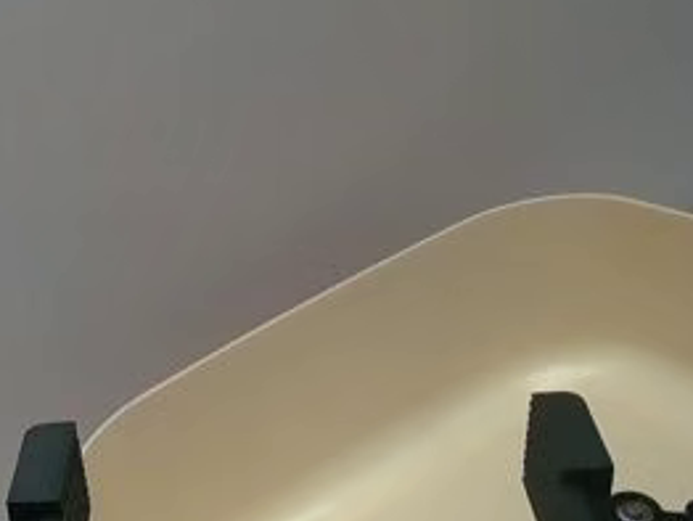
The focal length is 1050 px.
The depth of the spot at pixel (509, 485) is 39.9cm.
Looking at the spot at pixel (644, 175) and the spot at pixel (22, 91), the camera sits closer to the spot at pixel (22, 91).
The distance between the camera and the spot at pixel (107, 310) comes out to 38.3cm.
